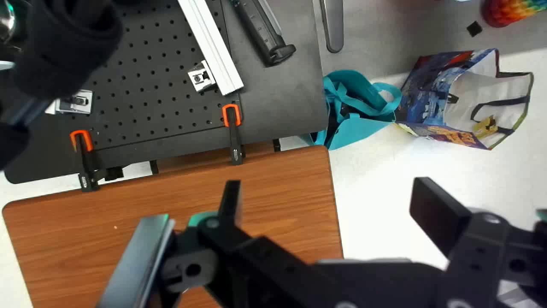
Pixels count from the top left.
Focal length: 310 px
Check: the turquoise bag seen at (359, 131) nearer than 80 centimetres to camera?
no
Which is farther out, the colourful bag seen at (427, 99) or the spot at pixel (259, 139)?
the colourful bag seen at (427, 99)
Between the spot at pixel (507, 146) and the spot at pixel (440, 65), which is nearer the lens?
the spot at pixel (440, 65)
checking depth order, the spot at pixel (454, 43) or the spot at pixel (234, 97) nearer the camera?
the spot at pixel (234, 97)
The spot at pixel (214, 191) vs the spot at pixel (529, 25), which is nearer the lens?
the spot at pixel (214, 191)
